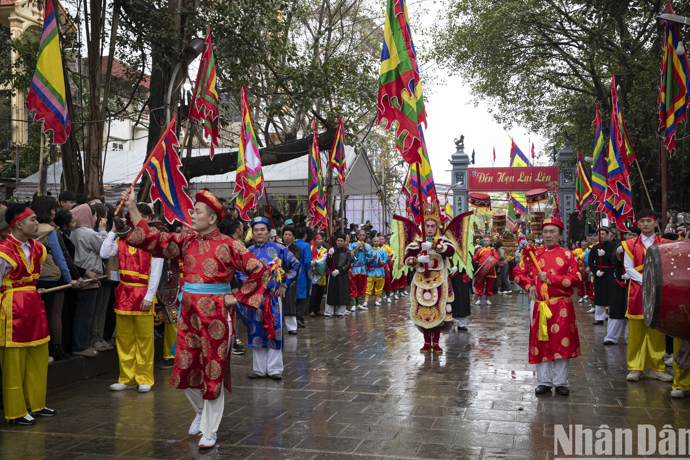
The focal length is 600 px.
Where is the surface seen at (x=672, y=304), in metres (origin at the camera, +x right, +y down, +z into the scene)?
(1.79, 0.41, 3.29)

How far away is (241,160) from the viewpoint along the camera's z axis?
9953 millimetres

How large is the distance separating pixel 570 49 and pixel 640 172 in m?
10.1

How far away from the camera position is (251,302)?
446 centimetres

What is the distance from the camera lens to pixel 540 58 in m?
19.5

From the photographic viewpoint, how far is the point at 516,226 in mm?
27958

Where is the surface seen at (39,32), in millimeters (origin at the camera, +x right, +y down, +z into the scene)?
(-11258, -7294, 22061)

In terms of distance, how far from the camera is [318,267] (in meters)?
11.5

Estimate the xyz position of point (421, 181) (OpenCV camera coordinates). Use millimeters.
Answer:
(1350, -851, 10525)

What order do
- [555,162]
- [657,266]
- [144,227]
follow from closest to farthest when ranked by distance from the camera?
[657,266]
[144,227]
[555,162]

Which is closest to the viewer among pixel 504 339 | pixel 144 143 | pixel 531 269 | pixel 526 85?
pixel 531 269

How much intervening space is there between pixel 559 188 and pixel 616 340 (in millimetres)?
16634

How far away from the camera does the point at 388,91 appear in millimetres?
7762

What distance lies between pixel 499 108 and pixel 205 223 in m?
18.8

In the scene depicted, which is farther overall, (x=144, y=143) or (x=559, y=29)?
(x=144, y=143)

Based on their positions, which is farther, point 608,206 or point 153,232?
point 608,206

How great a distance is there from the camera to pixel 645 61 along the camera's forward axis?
53.4 feet

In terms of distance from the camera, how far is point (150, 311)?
20.5 ft

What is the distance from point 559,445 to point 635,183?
15.7 meters

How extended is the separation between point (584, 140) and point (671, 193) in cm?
540

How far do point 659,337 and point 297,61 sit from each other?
9710 mm

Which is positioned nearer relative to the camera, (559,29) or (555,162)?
(559,29)

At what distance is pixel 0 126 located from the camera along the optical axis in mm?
22643
